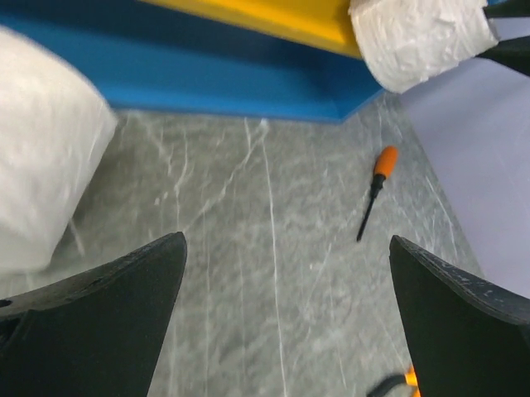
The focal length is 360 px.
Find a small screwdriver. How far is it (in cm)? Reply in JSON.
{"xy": [385, 163], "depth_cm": 54.9}
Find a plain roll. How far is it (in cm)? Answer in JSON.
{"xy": [34, 120], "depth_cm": 18.6}
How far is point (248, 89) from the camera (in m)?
0.435
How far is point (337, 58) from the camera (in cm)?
52.1
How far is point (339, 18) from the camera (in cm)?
36.2
